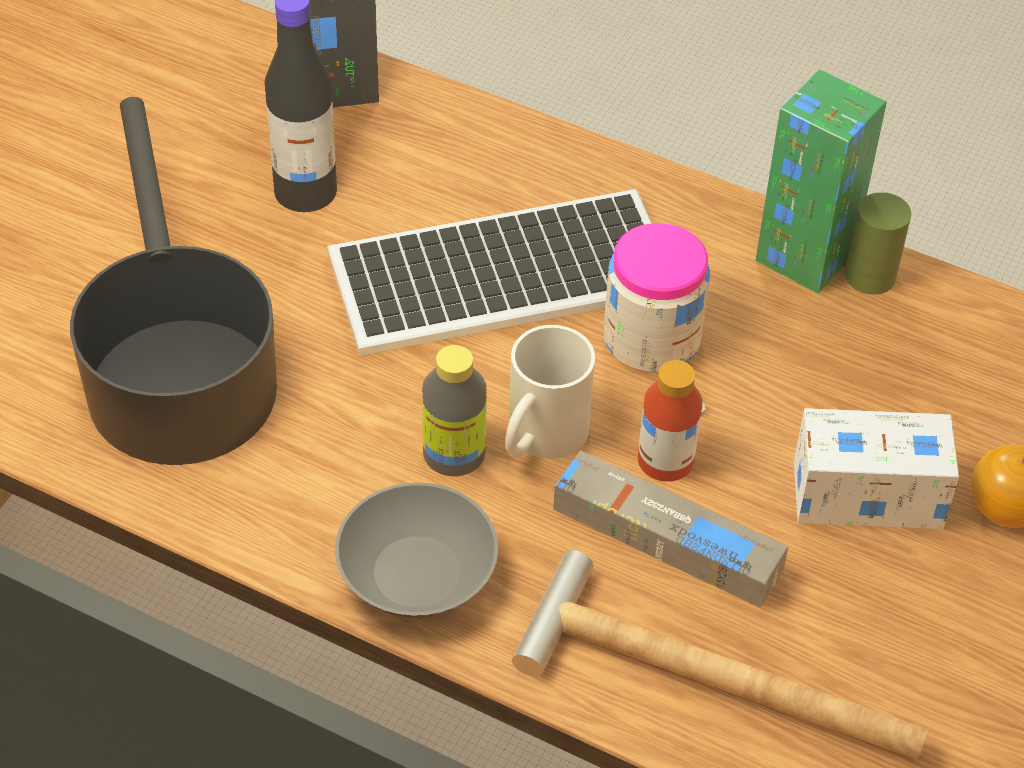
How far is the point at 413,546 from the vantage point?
5.695ft

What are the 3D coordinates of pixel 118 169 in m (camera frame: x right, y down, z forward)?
(-0.378, -0.206, 2.019)

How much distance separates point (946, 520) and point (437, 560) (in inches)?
16.97

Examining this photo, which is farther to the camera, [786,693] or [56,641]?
[786,693]

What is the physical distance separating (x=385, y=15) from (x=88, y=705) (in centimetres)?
195.7

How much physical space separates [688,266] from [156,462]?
485 mm

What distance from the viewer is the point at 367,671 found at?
8.366 feet

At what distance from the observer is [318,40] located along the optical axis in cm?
201.3

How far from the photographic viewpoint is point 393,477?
178.7 centimetres

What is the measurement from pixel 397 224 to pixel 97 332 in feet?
1.024

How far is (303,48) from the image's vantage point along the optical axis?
1856 mm

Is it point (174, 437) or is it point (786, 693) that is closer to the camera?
point (786, 693)

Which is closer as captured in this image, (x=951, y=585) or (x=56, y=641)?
(x=56, y=641)

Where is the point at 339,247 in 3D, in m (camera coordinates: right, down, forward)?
(-0.159, -0.126, 1.940)

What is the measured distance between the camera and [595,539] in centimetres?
175.0

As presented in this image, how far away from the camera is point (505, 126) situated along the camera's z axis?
207.1cm

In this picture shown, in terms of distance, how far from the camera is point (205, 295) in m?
1.864
